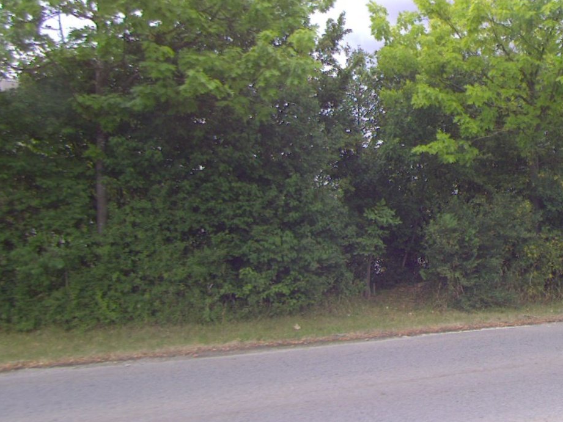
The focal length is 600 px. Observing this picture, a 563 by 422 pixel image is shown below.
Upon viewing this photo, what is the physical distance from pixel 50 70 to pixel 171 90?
1763mm

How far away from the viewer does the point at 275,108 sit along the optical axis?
10.9 meters

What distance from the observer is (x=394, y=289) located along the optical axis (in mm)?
12020

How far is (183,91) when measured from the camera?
8.71 m

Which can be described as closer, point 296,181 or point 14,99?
point 14,99

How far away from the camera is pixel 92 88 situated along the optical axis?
29.5 feet

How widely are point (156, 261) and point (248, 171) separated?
2071 millimetres

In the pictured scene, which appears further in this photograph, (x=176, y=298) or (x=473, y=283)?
(x=473, y=283)

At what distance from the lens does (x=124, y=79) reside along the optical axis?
10144 mm

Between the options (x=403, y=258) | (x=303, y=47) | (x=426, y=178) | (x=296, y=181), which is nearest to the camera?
(x=303, y=47)

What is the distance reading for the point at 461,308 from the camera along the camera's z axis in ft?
30.2

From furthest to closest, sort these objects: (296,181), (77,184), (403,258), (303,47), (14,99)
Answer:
(403,258)
(296,181)
(77,184)
(14,99)
(303,47)

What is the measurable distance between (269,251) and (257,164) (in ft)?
5.01

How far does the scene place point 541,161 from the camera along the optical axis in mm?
11846

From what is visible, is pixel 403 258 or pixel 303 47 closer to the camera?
pixel 303 47

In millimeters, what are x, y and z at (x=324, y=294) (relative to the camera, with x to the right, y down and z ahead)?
(774, 1400, 10500)

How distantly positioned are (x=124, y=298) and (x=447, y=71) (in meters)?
9.21

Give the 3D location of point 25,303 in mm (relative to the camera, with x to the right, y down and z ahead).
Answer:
(-3623, 1274, 9238)

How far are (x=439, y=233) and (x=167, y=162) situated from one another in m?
5.09

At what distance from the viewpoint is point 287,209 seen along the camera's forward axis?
10141 mm

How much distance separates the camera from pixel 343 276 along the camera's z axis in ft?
36.7

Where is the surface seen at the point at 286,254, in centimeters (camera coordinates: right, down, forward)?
(10, 72, 1023)

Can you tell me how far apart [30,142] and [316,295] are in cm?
500
